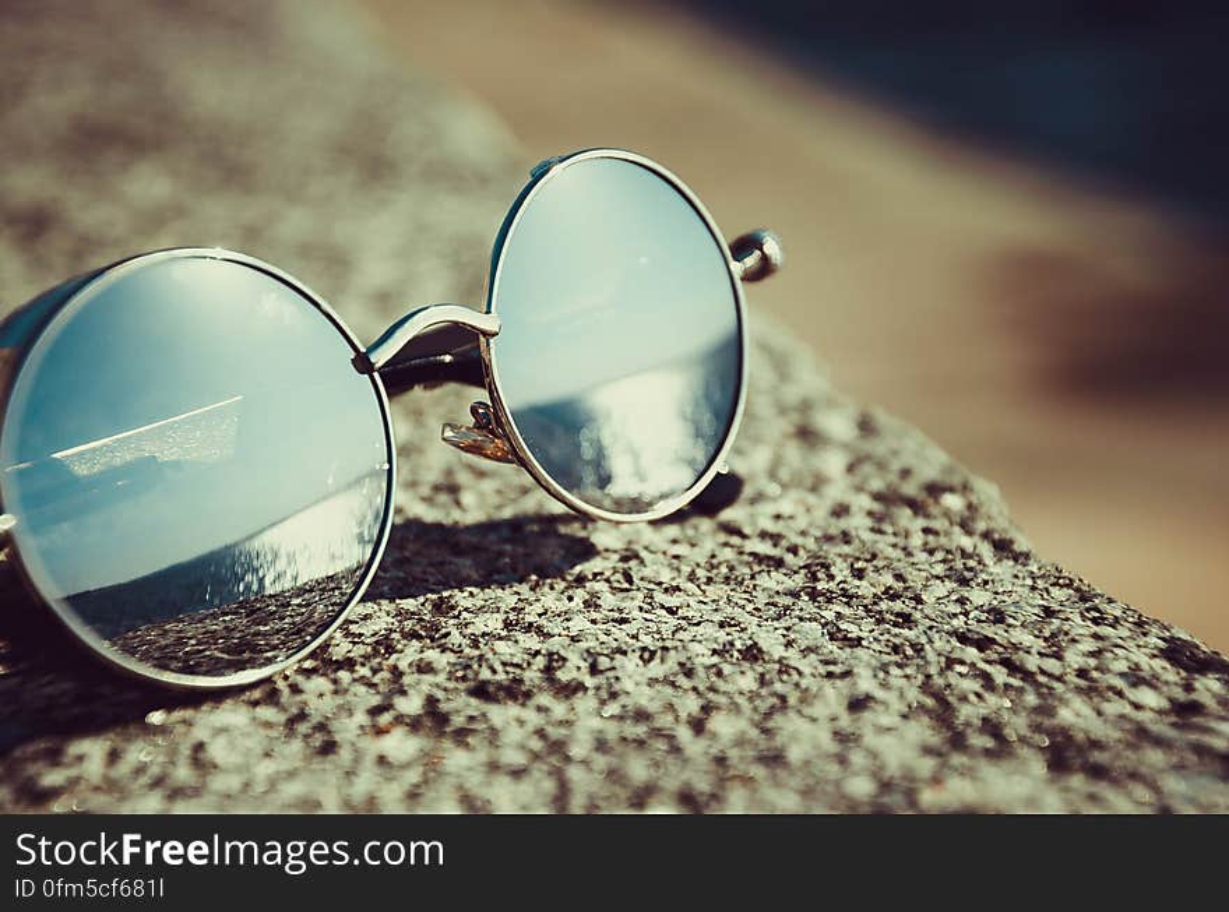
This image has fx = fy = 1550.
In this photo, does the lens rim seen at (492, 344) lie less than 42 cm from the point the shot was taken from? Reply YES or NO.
YES

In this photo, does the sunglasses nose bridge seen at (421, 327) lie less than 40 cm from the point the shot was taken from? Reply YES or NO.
YES

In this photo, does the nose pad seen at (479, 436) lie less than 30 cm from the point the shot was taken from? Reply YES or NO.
YES

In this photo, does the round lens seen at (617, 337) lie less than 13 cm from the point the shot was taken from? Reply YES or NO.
NO

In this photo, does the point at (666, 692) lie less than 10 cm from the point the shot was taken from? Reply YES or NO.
NO

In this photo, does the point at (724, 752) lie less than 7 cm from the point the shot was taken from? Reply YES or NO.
NO

